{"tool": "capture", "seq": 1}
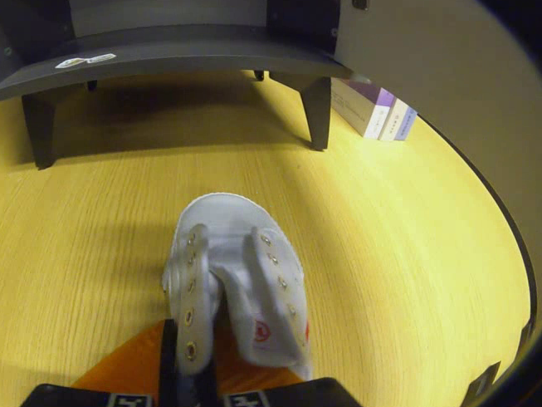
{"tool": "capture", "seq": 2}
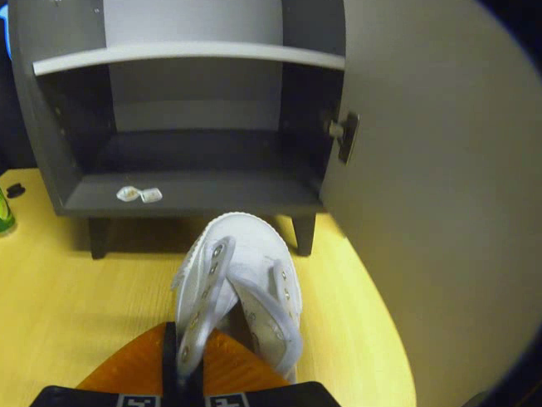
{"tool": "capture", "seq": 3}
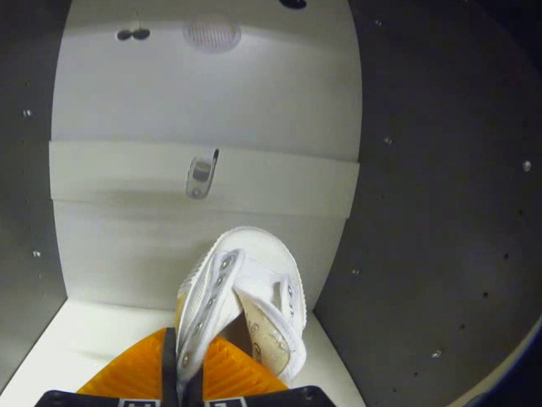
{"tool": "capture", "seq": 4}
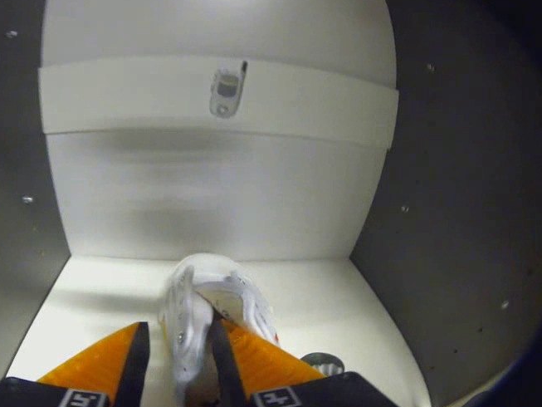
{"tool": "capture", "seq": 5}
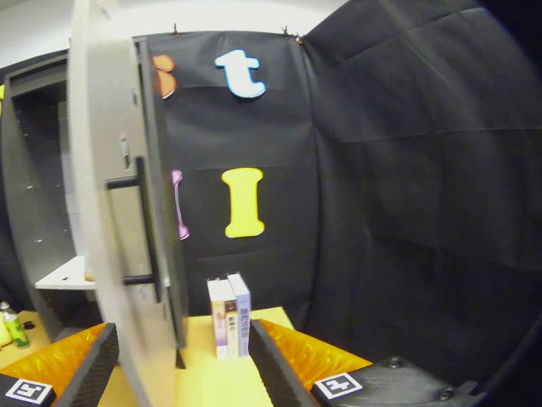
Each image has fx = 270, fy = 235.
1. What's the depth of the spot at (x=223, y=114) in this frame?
It's 957 millimetres away.
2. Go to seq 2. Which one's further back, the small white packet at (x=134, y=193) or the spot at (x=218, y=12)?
The spot at (x=218, y=12) is the farther one.
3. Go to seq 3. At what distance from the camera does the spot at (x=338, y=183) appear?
Close to 291 millimetres.
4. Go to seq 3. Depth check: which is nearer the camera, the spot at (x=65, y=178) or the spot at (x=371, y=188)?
The closer one is the spot at (x=65, y=178).
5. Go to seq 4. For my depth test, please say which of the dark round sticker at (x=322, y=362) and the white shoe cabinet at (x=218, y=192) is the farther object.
I think the white shoe cabinet.
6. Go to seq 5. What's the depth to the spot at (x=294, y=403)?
The spot at (x=294, y=403) sits about 77 millimetres away.
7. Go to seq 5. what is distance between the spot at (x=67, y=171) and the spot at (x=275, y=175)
Just about 738 millimetres.
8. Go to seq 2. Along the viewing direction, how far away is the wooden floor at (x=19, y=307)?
The camera is 226 millimetres from the wooden floor at (x=19, y=307).
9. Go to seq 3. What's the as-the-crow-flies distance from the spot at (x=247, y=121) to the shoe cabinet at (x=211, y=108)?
My estimate is 38 millimetres.
